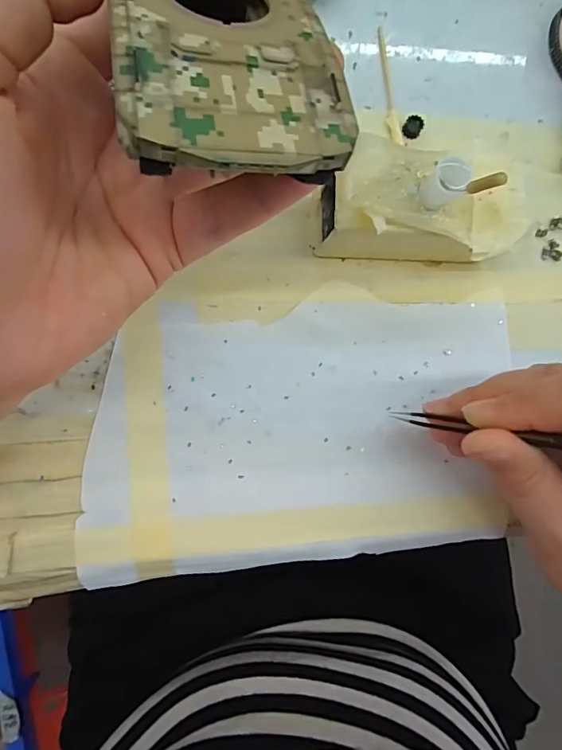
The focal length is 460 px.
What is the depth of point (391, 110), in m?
0.212
